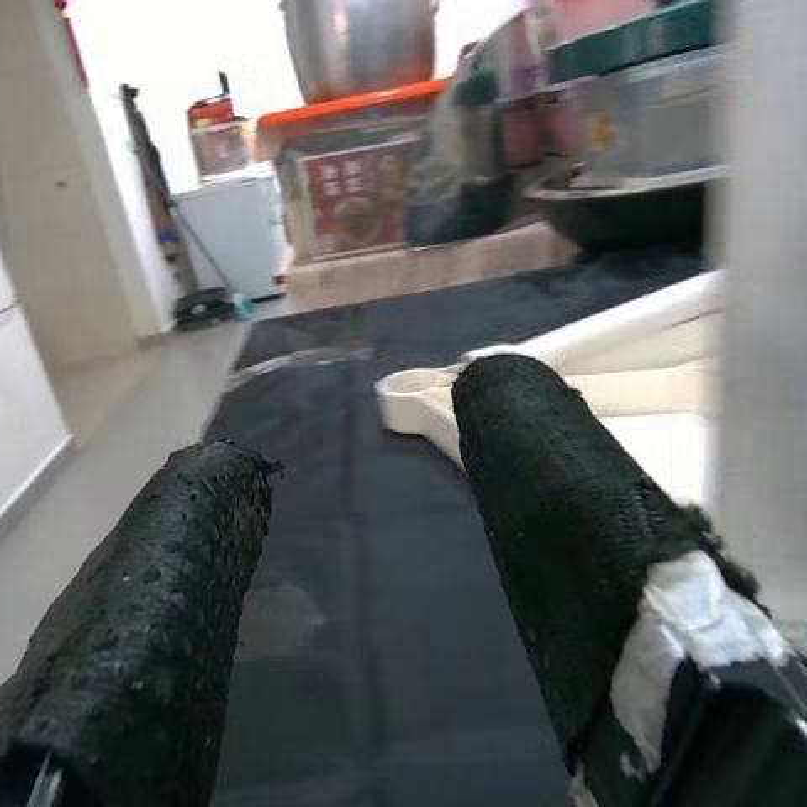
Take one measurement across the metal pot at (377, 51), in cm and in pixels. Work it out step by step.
True span ~ 26.1 cm
Opposite edges: (291, 51), (434, 51)
Apparent span = 434 - 291 = 143 px
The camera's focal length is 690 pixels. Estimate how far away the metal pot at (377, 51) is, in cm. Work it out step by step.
Distance = focal length * true span / apparent span = 690 * 26.1 / 143 = 125.9 cm
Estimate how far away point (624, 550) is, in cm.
6.3
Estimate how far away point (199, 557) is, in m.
0.070
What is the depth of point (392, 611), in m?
0.372
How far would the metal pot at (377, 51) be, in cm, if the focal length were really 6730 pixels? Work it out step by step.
Distance = focal length * true span / apparent span = 6730 * 26.1 / 143 = 1228.3 cm
